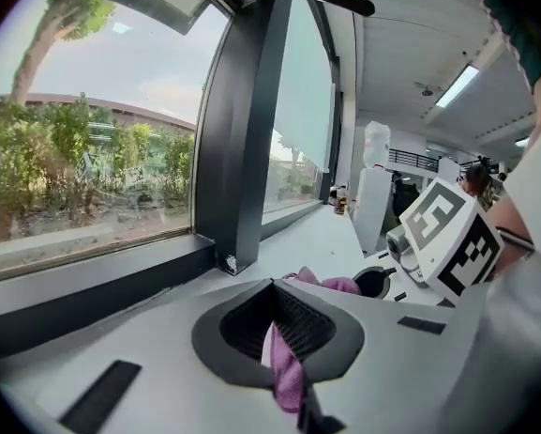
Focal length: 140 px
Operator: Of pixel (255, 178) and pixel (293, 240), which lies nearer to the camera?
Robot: Pixel (255, 178).
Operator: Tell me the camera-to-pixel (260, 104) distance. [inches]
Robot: 7.4 inches.
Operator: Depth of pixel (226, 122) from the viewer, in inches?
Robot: 7.8 inches.
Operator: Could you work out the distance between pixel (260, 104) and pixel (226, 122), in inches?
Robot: 2.4 inches.
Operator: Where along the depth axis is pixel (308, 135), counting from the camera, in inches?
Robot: 33.8 inches.
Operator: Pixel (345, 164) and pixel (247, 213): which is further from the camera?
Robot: Pixel (345, 164).
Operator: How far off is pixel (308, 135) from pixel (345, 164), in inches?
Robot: 71.7 inches.
